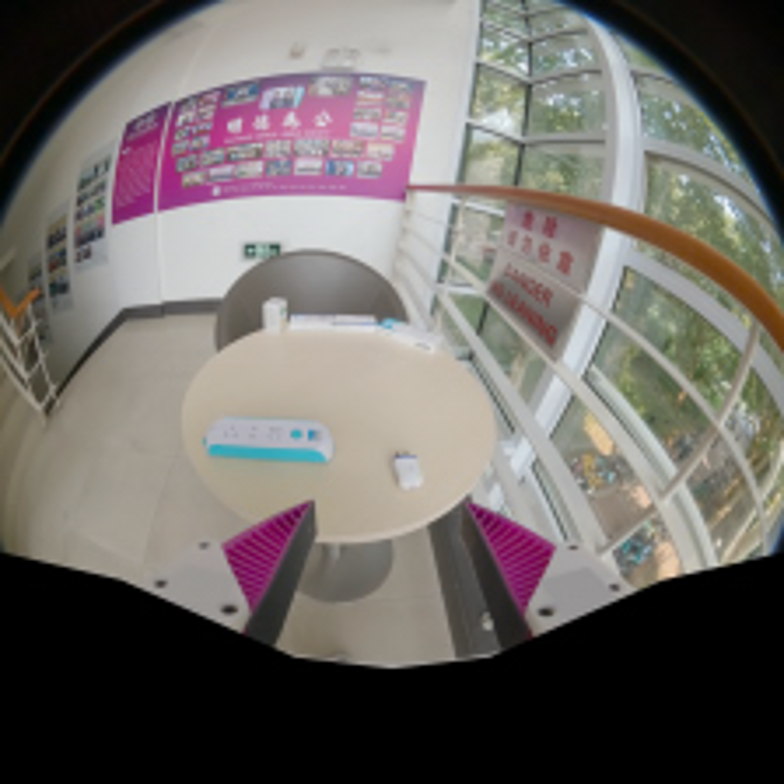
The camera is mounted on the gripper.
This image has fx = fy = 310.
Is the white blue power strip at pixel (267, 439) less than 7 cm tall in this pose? Yes
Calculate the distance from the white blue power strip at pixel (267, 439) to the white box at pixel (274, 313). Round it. Around 39 cm
